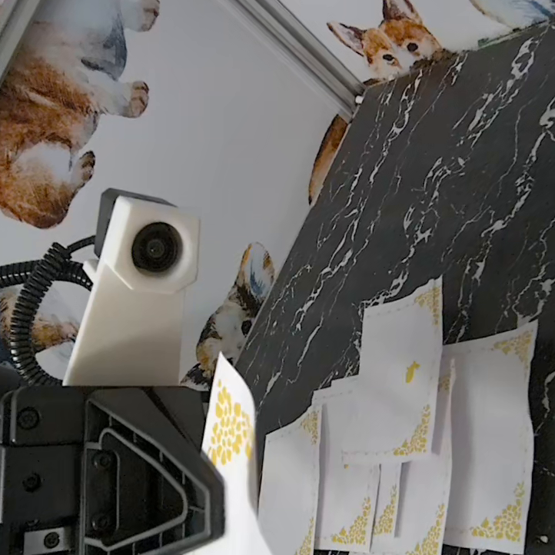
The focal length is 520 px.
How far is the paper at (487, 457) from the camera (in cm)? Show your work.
Real span ≈ 14.3 cm
Edge pixels: (486, 549), (490, 337)
Span in pixels = √((490 − 486)² + (549 − 337)²) = 212 px
Distance from the camera = focal length × real span ÷ span in pixels = 520 × 14.3 ÷ 212 = 35.1 cm
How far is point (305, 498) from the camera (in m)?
0.488
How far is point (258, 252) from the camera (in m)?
0.779
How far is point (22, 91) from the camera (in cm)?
61.6
